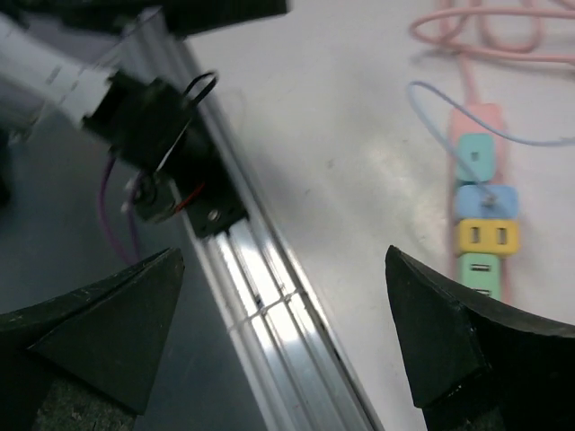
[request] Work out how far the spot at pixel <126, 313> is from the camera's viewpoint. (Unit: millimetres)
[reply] 101 millimetres.
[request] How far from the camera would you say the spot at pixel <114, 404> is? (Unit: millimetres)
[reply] 95 millimetres.
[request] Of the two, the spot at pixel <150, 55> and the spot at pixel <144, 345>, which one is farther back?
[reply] The spot at pixel <150, 55>.
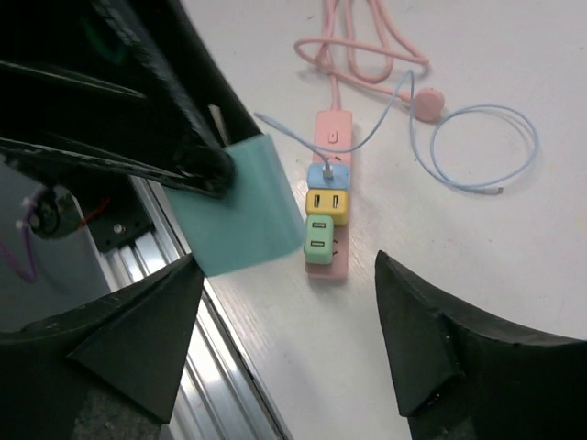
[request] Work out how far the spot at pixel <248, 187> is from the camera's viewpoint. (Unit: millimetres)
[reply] 125 millimetres.
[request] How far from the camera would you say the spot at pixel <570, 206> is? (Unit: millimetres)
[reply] 388 millimetres.
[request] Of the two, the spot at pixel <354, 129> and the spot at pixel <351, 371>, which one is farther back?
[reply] The spot at pixel <354, 129>.
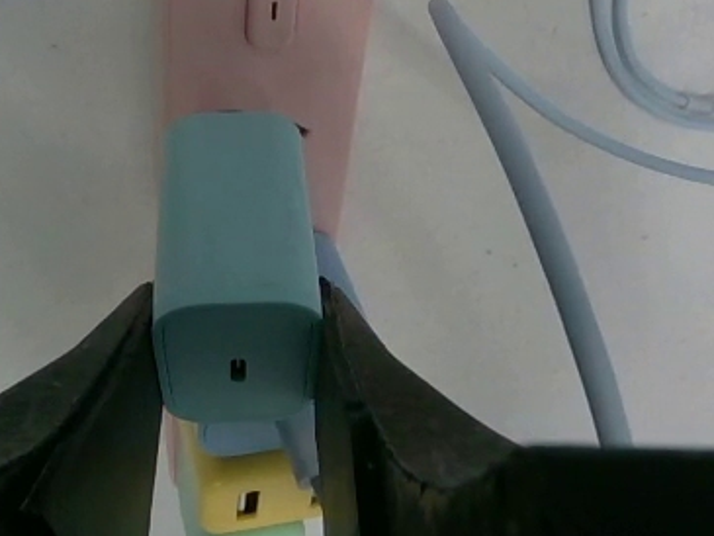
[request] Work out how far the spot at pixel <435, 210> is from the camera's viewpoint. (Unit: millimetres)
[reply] 239 millimetres.
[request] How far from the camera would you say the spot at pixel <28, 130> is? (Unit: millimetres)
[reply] 180 millimetres.
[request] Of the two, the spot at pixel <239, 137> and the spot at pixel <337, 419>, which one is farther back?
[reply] The spot at pixel <239, 137>.
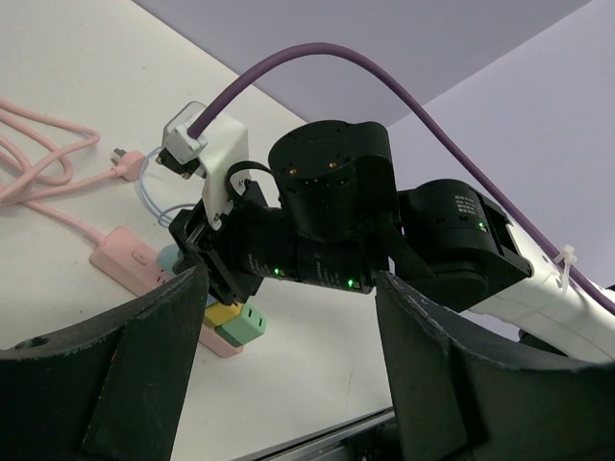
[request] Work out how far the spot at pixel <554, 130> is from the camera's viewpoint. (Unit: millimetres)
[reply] 817 millimetres.
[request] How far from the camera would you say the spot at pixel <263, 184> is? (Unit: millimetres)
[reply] 697 millimetres.
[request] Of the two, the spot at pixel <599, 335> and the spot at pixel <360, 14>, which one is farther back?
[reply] The spot at pixel <360, 14>.
